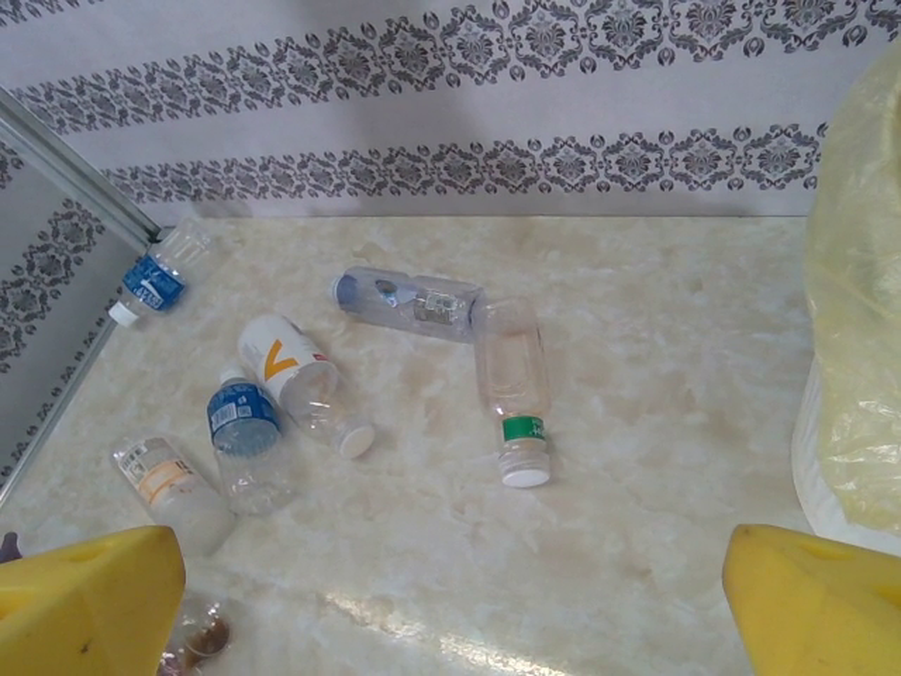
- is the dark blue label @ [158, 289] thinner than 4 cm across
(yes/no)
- no
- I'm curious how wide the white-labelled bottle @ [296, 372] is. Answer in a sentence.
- My estimate is 6.3 cm.
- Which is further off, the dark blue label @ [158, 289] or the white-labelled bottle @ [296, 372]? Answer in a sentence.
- The dark blue label lies farther out.
